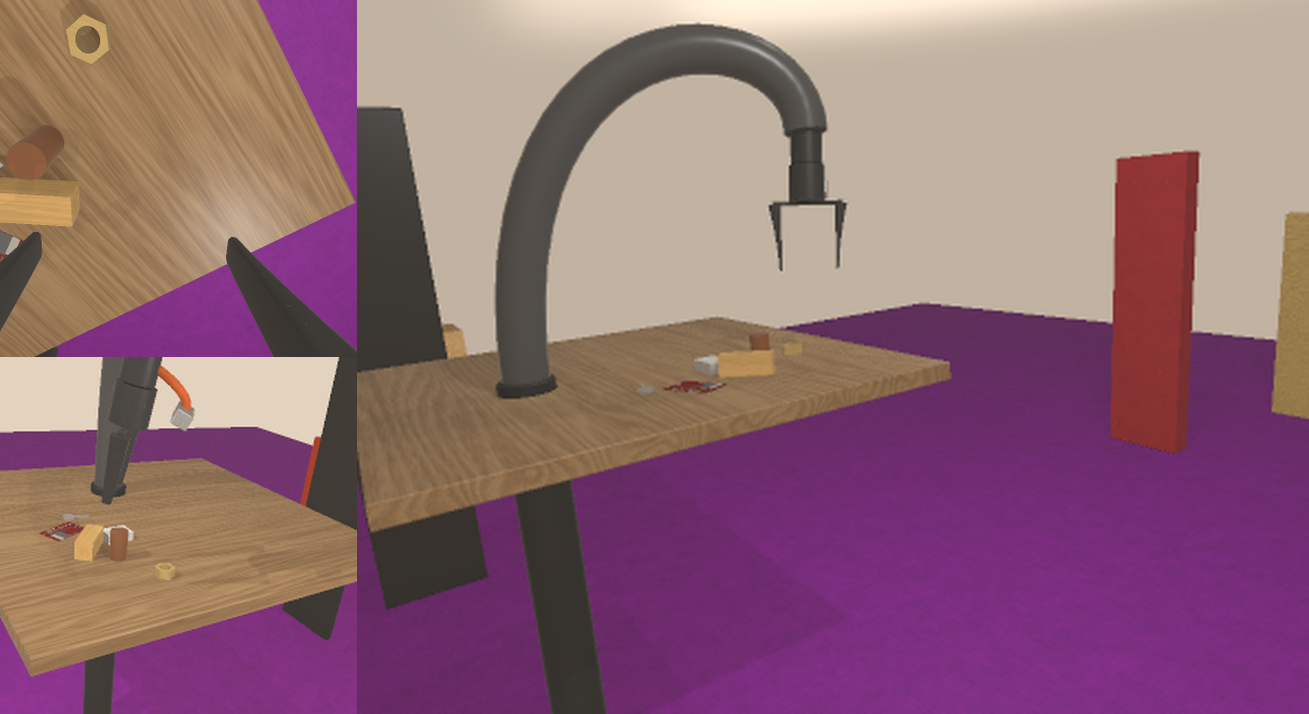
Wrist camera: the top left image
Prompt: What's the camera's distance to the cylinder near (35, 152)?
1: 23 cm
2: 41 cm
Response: 1: 23 cm

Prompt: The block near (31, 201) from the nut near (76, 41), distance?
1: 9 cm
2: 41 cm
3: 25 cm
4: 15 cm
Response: 4: 15 cm

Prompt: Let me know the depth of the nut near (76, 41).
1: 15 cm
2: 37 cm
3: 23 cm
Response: 3: 23 cm

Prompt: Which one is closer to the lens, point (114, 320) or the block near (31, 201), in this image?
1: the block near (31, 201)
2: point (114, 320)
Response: 1: the block near (31, 201)

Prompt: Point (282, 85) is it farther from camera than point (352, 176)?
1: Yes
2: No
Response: 2: No

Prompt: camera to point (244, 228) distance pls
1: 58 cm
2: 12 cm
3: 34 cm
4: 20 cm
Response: 3: 34 cm

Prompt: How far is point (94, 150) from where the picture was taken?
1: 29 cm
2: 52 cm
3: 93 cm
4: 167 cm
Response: 1: 29 cm

